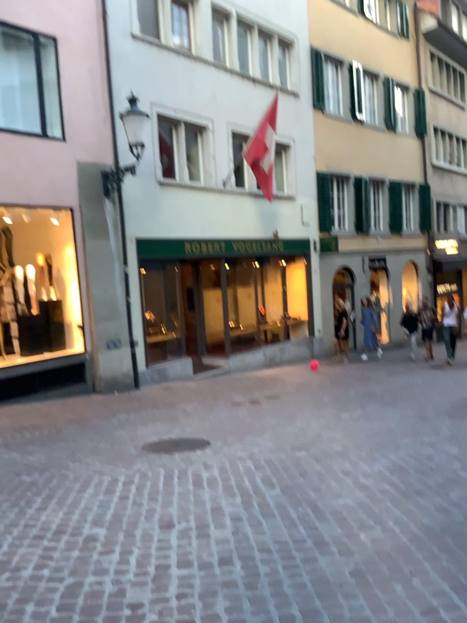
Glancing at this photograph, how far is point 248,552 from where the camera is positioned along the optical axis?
108 inches

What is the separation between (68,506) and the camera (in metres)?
3.51

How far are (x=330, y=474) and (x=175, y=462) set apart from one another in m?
1.33

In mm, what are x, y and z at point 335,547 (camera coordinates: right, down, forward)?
(553, 1301, 2789)

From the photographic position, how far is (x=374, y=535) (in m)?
2.91

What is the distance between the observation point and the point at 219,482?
154 inches

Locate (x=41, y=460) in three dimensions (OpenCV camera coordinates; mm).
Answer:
(-1694, 1376, 4613)

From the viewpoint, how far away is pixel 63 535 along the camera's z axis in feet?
10.0

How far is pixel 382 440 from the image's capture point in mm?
4809

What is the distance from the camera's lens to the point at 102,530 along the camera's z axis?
3096 mm

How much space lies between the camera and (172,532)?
3.03 metres

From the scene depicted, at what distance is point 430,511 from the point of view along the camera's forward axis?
321 cm

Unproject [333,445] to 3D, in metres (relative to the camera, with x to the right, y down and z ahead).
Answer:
(0.92, 1.29, 4.76)

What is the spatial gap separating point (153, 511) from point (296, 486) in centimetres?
105
